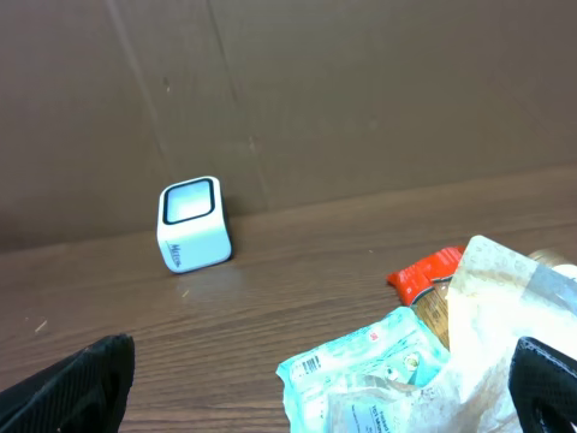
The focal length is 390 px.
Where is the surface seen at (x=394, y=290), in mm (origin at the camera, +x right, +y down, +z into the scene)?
(110, 76, 396)

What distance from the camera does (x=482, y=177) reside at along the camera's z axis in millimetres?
584

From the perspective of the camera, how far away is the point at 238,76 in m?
0.580

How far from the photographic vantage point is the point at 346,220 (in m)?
0.562

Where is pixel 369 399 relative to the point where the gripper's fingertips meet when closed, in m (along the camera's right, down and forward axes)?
(0.039, 0.071, 0.126)

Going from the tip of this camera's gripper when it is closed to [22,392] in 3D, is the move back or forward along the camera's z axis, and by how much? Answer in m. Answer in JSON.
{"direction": "back", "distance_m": 0.025}

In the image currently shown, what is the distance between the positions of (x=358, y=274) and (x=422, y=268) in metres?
0.094

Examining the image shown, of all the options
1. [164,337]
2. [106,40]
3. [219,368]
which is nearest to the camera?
[219,368]

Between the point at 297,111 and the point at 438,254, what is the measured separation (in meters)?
0.326

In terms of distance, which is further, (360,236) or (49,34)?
(49,34)

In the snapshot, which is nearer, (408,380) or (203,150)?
(408,380)

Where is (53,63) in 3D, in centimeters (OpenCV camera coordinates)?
(-35.5, -23.3, 61.8)

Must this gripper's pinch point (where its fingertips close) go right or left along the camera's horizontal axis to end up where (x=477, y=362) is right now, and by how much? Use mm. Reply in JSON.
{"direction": "right", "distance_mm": 96}

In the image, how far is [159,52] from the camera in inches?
22.93

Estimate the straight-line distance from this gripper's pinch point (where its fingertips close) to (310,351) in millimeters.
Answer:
238

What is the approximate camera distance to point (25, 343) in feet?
1.585

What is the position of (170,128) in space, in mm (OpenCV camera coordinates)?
(-186, -140, 635)

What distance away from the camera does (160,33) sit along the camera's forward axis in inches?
22.42

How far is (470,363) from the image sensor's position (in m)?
0.205

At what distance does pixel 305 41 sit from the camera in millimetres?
543

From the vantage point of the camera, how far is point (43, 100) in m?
0.649

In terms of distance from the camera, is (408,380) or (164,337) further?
(164,337)

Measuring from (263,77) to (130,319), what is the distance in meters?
0.371

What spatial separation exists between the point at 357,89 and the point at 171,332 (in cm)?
40.5

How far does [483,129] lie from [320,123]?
244 mm

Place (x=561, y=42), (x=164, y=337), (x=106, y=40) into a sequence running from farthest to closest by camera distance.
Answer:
1. (x=106, y=40)
2. (x=561, y=42)
3. (x=164, y=337)

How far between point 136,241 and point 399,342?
20.72 inches
